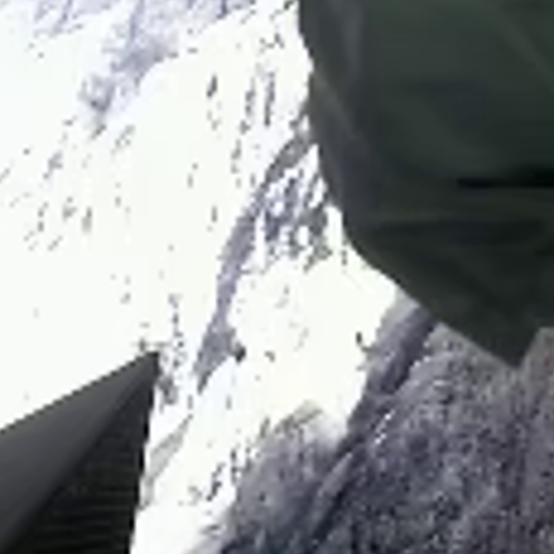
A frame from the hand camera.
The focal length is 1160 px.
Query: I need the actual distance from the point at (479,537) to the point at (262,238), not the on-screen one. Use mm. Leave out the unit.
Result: 164
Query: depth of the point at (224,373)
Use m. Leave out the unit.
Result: 0.473
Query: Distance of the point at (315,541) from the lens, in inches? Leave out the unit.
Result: 19.4
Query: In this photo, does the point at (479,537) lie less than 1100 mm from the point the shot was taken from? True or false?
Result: True.
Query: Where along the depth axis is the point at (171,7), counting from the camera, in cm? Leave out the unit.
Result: 44.8
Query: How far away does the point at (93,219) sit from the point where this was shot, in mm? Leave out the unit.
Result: 454
